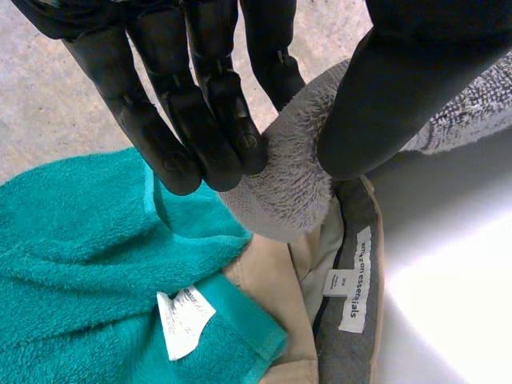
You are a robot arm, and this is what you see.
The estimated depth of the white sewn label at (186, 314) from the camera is 214 millimetres.
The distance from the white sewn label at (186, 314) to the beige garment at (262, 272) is 60 millimetres.
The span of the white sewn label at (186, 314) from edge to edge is 33 millimetres.
